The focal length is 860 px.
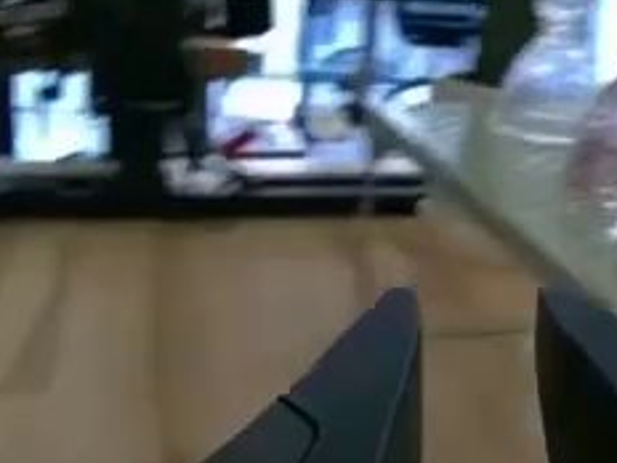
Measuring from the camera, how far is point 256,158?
34.64 inches

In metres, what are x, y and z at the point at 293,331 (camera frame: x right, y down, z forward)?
(-0.008, 0.064, 0.566)

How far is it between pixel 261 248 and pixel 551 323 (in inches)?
24.03

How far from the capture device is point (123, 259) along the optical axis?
0.67 m

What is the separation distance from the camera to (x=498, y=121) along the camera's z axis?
0.48 meters

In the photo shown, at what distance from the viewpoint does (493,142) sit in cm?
43.9

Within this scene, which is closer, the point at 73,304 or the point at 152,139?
the point at 73,304

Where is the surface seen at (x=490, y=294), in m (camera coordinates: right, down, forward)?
(0.136, 0.046, 0.632)

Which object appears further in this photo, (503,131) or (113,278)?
(113,278)

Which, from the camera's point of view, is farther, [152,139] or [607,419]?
[152,139]

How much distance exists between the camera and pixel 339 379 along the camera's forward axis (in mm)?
79

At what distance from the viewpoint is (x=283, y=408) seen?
0.242 ft

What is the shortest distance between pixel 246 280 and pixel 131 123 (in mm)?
189

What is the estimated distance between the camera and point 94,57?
0.57 m

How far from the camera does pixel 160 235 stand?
0.72 meters

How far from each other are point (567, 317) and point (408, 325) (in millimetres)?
18

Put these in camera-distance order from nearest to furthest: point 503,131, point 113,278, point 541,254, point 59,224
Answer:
point 541,254 < point 503,131 < point 113,278 < point 59,224

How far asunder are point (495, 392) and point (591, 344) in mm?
429

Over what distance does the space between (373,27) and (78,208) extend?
126.53 inches

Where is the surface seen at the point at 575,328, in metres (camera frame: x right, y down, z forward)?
(0.028, 0.010, 0.089)

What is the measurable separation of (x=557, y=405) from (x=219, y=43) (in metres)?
0.52

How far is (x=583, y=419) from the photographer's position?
84 millimetres

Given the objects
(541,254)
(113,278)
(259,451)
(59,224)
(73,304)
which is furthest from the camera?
(59,224)
